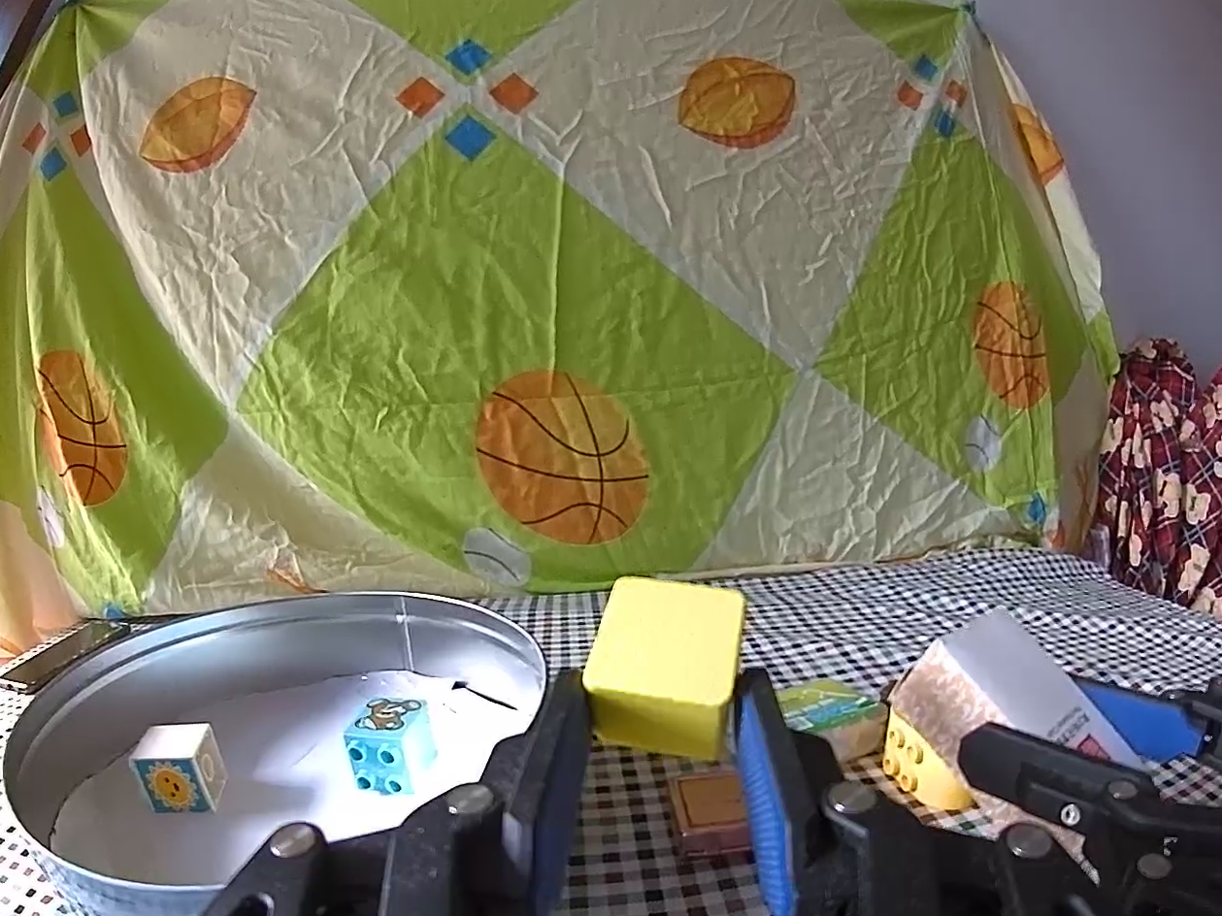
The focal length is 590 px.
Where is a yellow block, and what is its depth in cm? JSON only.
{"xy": [659, 671], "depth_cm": 11.1}
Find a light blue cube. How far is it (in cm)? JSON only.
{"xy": [389, 742], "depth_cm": 22.7}
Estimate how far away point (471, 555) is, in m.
0.534
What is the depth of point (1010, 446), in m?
0.633
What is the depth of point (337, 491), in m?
0.480
